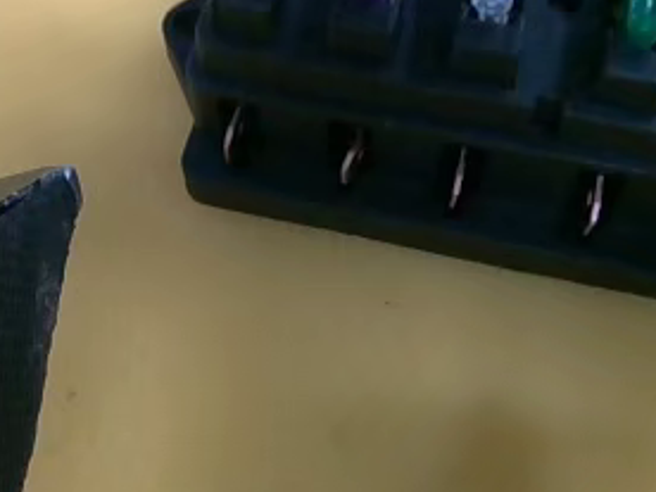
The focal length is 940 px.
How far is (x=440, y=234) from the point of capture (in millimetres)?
127

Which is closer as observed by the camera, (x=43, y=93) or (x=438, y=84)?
(x=438, y=84)

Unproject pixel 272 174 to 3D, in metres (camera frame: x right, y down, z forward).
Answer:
(-0.008, -0.010, 0.130)

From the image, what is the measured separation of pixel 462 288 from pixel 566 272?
0.60 inches

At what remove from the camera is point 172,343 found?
133 mm

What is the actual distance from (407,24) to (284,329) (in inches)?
1.81

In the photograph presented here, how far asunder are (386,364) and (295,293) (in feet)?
0.054

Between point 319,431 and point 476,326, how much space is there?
0.026m

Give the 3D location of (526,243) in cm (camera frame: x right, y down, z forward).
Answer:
(2.6, -0.1, 12.5)

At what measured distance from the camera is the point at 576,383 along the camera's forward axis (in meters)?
0.128

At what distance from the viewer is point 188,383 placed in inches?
5.14

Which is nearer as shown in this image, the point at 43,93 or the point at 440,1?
the point at 440,1

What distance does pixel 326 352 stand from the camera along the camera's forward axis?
5.20 inches

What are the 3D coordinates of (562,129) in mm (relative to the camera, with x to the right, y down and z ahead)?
(29, -14, 113)

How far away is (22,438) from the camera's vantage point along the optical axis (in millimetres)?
85

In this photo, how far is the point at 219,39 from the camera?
0.117 meters

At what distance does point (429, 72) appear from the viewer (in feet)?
0.373

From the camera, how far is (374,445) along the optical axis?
126 millimetres

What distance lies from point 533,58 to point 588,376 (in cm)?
4.4

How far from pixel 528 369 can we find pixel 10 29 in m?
0.100
